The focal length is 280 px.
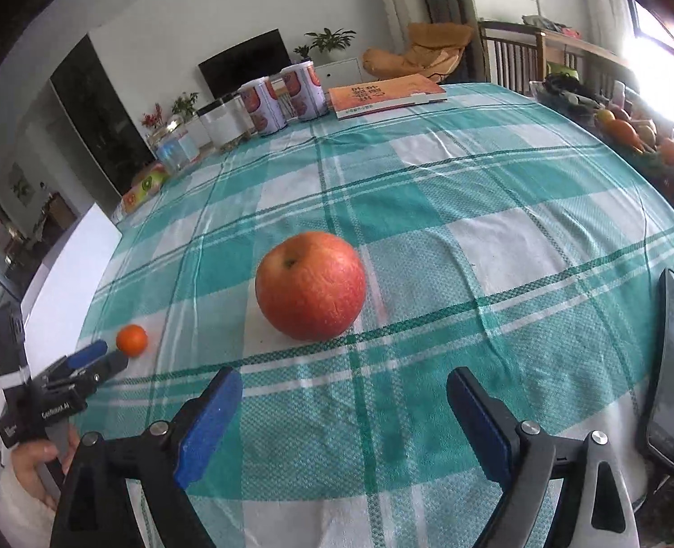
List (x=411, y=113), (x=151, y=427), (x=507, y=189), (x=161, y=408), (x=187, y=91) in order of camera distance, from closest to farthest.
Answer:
(x=151, y=427) → (x=161, y=408) → (x=507, y=189) → (x=411, y=113) → (x=187, y=91)

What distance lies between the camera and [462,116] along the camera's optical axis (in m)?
0.34

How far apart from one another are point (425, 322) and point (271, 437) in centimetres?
11.7

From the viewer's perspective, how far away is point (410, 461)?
0.11 m

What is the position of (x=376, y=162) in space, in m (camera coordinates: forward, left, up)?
(0.298, -0.045, 0.128)

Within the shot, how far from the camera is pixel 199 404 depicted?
8.0cm

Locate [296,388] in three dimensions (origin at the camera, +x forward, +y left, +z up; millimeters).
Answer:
(157, 25, -69)

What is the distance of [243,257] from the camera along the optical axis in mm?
254

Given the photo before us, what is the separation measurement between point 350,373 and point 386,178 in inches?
7.98

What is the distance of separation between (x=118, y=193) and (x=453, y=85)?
12.206 feet

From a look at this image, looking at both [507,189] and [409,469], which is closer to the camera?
[409,469]

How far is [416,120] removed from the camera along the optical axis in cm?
35.9

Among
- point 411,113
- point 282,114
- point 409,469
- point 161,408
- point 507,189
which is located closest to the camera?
point 409,469

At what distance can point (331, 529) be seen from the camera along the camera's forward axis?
96mm

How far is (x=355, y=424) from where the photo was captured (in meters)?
0.13

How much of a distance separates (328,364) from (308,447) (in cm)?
5.3

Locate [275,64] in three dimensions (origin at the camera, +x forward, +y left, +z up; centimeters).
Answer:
(209.7, 60.4, 206.7)

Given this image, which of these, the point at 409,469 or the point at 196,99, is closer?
the point at 409,469

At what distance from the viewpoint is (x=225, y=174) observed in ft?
1.38

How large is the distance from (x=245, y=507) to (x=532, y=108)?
633 millimetres

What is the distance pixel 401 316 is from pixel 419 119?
0.33m

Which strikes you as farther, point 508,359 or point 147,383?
point 147,383

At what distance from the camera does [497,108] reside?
1.139 ft
